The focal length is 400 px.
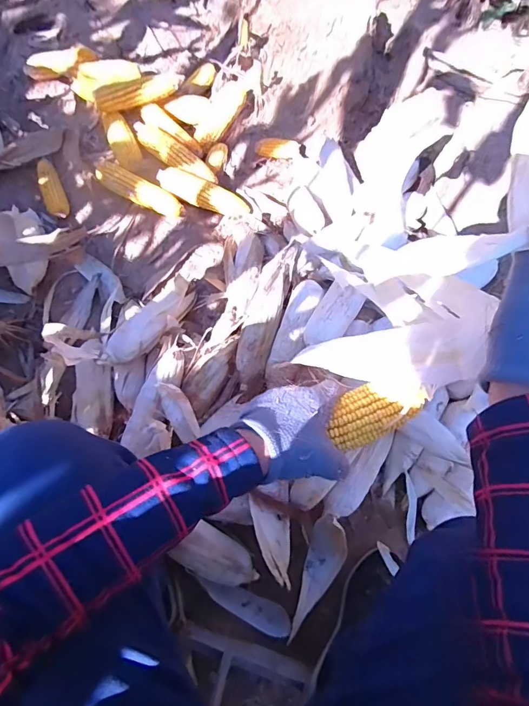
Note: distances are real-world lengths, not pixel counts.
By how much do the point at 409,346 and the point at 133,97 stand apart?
0.813m

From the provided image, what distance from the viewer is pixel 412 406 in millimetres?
373

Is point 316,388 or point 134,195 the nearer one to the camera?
point 316,388

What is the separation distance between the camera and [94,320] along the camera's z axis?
2.536 feet

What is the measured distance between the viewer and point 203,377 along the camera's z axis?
649mm

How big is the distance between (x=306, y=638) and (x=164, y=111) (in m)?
1.047

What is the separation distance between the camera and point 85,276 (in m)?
0.817

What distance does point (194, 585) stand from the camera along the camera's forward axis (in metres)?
0.640

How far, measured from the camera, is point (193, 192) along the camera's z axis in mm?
823

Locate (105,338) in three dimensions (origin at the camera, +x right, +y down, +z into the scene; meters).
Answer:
(-0.266, -0.024, 0.672)

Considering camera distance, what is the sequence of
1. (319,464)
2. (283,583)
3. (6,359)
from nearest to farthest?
(319,464), (283,583), (6,359)

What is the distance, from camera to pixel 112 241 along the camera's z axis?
835 mm

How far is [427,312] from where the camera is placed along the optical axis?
15.94 inches

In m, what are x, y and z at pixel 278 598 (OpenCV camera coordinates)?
(0.023, 0.388, 0.637)

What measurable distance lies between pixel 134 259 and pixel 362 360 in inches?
23.57

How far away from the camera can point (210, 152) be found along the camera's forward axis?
88.9cm

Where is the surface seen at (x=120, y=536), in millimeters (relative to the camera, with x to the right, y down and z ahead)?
(-94, 120, 264)

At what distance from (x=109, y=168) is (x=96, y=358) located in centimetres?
43.2

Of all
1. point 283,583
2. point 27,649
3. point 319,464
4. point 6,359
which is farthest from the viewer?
point 6,359

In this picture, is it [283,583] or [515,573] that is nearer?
[515,573]

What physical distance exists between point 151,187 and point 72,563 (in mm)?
739

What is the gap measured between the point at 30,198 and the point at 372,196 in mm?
717

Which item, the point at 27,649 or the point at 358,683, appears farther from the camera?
the point at 358,683
